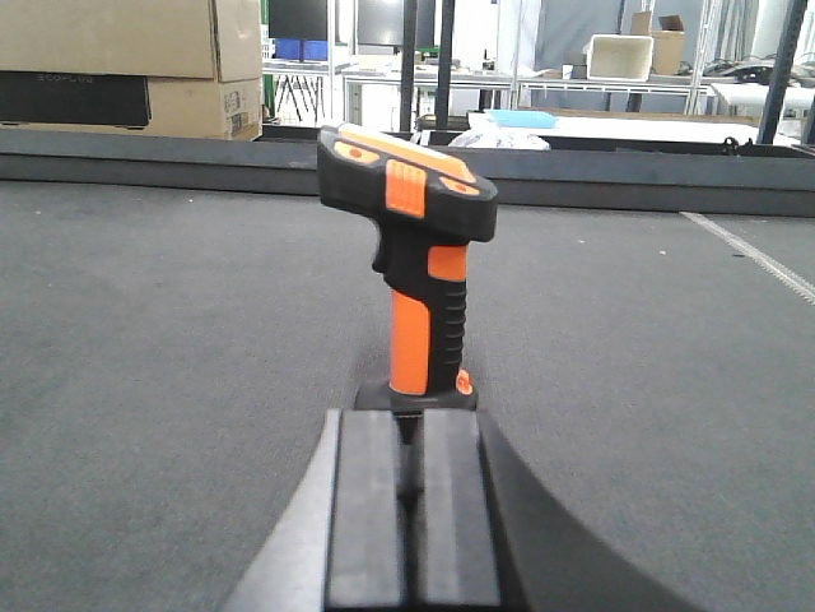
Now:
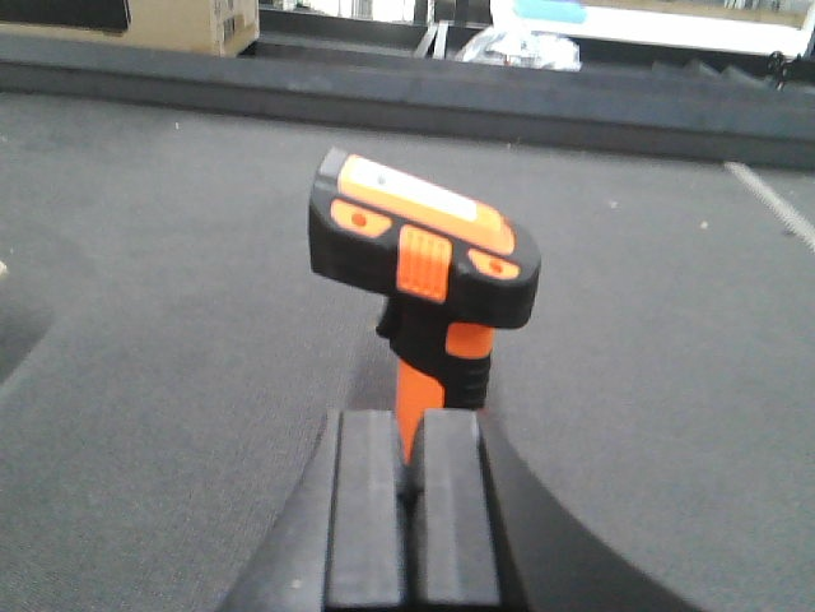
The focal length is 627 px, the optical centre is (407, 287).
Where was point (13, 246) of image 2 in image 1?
[50, 282]
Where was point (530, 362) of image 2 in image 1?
[510, 345]
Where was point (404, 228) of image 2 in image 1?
[389, 161]
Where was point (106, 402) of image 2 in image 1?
[139, 379]
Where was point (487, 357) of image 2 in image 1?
[462, 282]
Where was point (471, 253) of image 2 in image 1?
[442, 178]
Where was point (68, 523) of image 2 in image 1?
[110, 455]
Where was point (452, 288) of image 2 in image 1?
[429, 204]
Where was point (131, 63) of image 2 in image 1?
[151, 151]
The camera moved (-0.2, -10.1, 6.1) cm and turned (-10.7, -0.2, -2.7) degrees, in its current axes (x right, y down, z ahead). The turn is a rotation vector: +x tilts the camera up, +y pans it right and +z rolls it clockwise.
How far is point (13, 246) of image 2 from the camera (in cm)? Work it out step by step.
Same point in image 1: (50, 282)
Lens distortion: small
Corrected for the turn = (50, 282) rotated by (10.7, 0.2, 2.7) degrees = (49, 146)
Shift in y = 146 - 246 = -100 px
Pixels from centre = 146 - 287 = -141 px
Depth = (focal length × move down - pixels from centre × move ahead) / shift = (627 × (-10.1) - (-141) × 6.1) / (-100) = (-6332.7 - (-860.1)) / (-100) = -5472.6 / (-100) = 54.7 cm
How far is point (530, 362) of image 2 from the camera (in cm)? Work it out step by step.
Same point in image 1: (510, 345)
Lens distortion: small
Corrected for the turn = (510, 345) rotated by (10.7, 0.2, 2.7) degrees = (512, 232)
Shift in y = 232 - 362 = -130 px
Pixels from centre = 232 - 287 = -55 px
Depth = (focal length × move down - pixels from centre × move ahead) / shift = (627 × (-10.1) - (-55) × 6.1) / (-130) = (-6332.7 - (-335.5)) / (-130) = -5997.2 / (-130) = 46.1 cm
